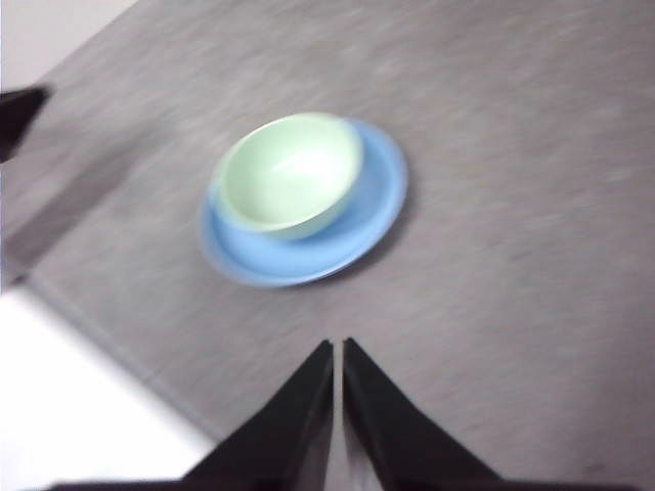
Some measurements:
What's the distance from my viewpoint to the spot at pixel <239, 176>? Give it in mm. Around 455 millimeters.
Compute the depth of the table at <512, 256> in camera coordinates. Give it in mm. Around 394 millimeters.
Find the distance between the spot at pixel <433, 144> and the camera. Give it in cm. Around 48.1 centimeters.
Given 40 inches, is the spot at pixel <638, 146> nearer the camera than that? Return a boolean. True
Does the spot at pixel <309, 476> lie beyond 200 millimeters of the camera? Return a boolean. False
